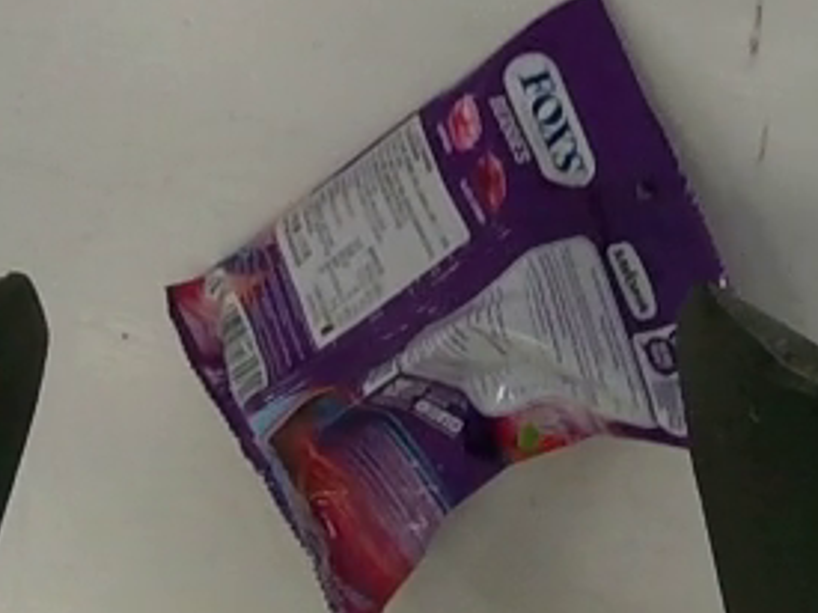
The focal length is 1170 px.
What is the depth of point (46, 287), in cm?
43.4
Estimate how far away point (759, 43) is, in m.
0.33
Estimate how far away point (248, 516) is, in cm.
40.7
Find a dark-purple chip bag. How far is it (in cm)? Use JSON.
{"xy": [456, 310], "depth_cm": 32.1}
